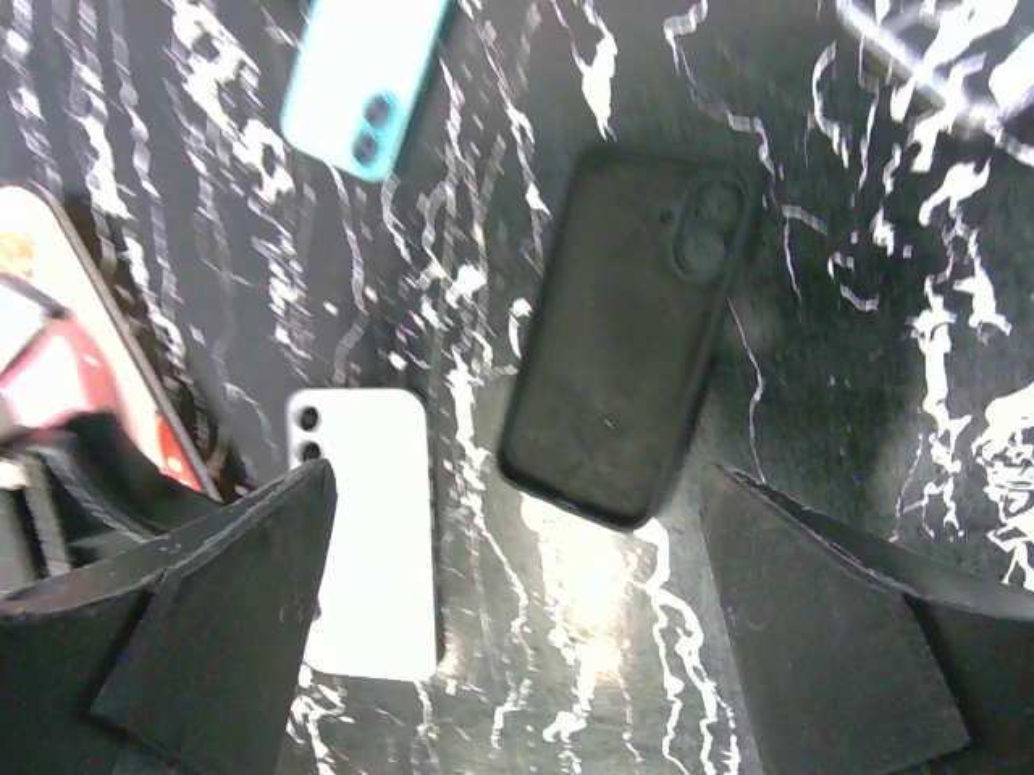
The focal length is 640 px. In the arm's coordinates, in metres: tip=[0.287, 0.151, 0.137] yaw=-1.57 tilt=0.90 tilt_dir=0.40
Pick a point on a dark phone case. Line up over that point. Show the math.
Dark phone case: at (608, 391)
Where the gripper would land: (654, 422)
Error right in the picture ≈ -0.019 m
Error up in the picture ≈ 0.013 m
Picture right, in the arm's axes = (cos(yaw), sin(yaw)) = (cos(-1.57), sin(-1.57)) = (0.001, -1.000)
Picture up, in the arm's axes = (-sin(yaw), cos(yaw)) = (1.000, 0.001)
Move = error right × picture right + error up × picture up = -0.019 × (0.001, -1.000) + 0.013 × (1.000, 0.001) = (0.013, 0.019) m
New position = tip + move = (0.287, 0.151) + (0.013, 0.019) = (0.300, 0.170) m
Length of the move = √(0.013² + 0.019²) = 0.023 m
Lined up already (within 0.02 m)? 0.023 ≥ 0.02, so no
